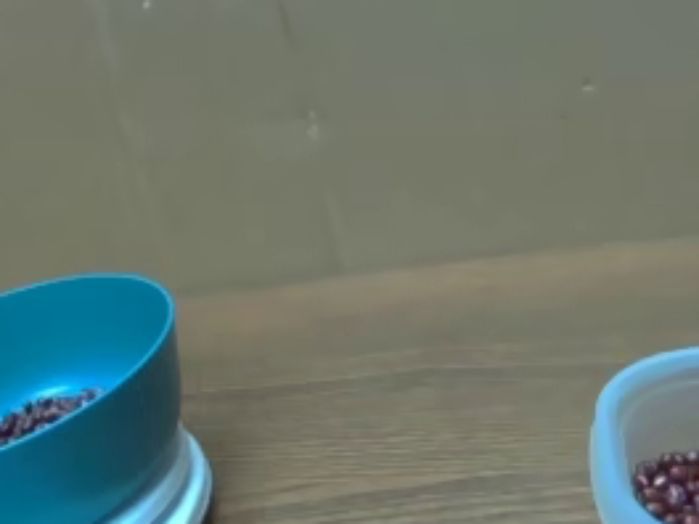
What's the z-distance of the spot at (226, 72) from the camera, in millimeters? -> 615 millimeters
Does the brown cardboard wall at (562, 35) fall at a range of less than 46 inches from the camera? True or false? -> True
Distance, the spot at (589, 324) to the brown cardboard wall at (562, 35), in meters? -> 0.190 meters
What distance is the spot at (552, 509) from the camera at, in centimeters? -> 37.1 centimeters
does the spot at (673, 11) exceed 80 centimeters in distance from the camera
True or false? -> False
